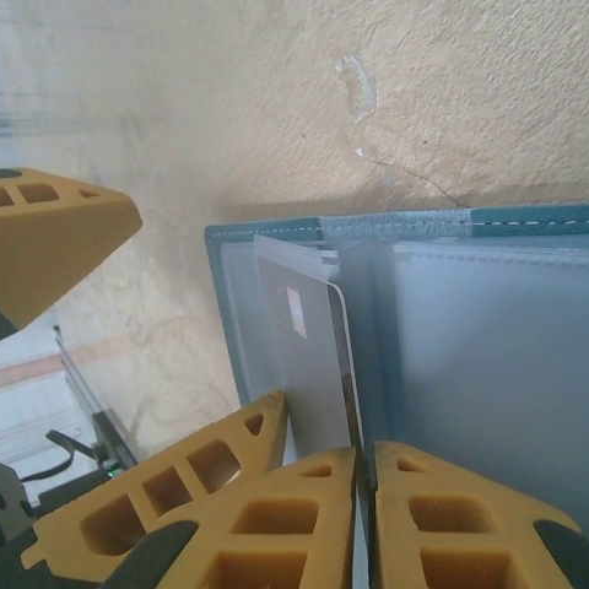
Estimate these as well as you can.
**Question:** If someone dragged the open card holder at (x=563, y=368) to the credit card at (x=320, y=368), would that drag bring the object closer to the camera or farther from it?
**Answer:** Farther

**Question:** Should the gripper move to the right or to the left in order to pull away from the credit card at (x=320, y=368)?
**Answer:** Right

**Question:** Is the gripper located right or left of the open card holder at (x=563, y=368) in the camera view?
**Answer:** Left

